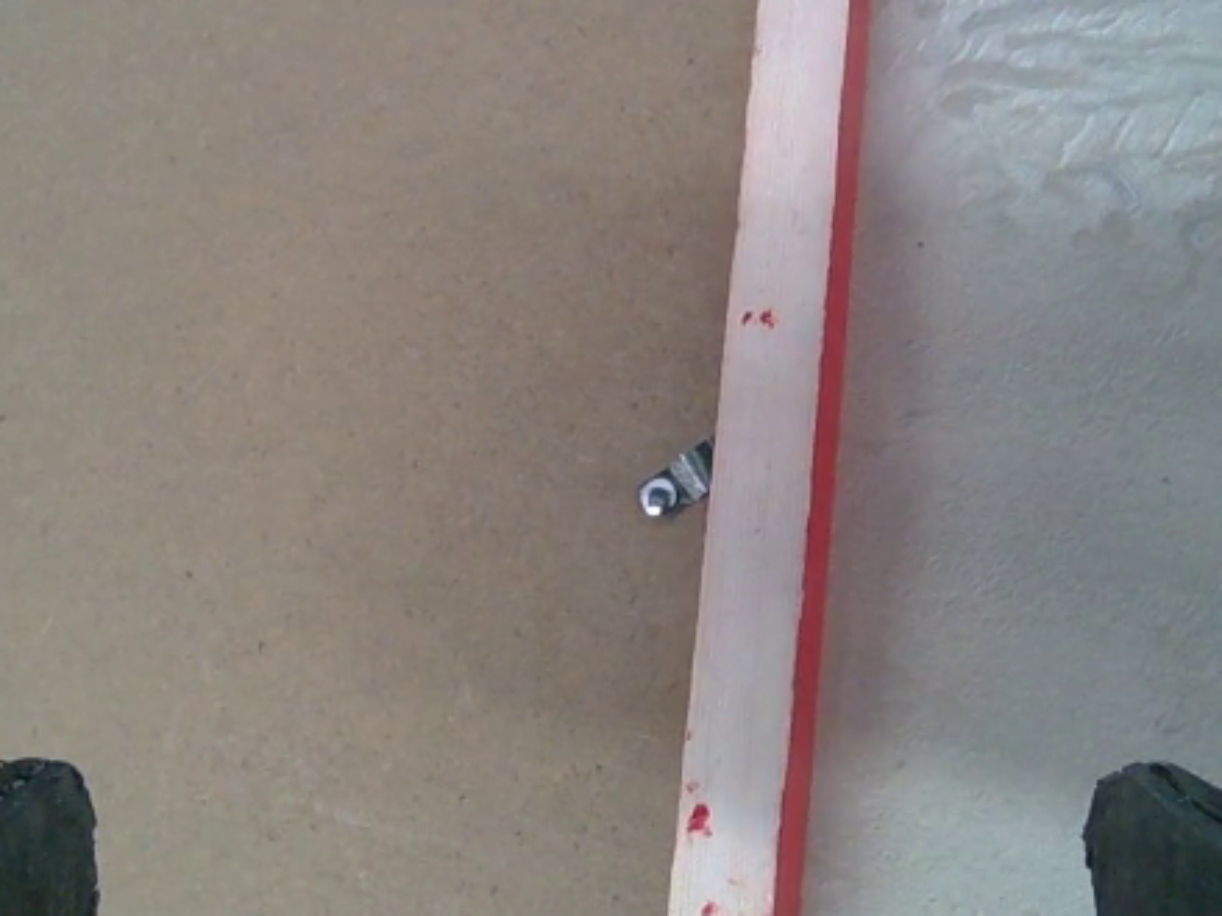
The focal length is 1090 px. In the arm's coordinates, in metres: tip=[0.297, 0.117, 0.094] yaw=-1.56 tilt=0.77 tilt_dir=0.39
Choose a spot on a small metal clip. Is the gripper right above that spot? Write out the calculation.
Small metal clip: pixel (683, 485)
Where the gripper would land: (746, 786)
Error right in the picture ≈ -0.012 m
Error up in the picture ≈ 0.046 m
Picture right, in the arm's axes = (cos(yaw), sin(yaw)) = (cos(-1.56), sin(-1.56)) = (0.011, -1.000)
Picture up, in the arm's axes = (-sin(yaw), cos(yaw)) = (1.000, 0.011)
Move = error right × picture right + error up × picture up = -0.012 × (0.011, -1.000) + 0.046 × (1.000, 0.011) = (0.046, 0.013) m
Target = tip + move = (0.297, 0.117) + (0.046, 0.013) = (0.343, 0.130) m
Length of the move = √(0.046² + 0.013²) = 0.048 m
Lined up (within 0.02 m)? 0.048 ≥ 0.02, so no
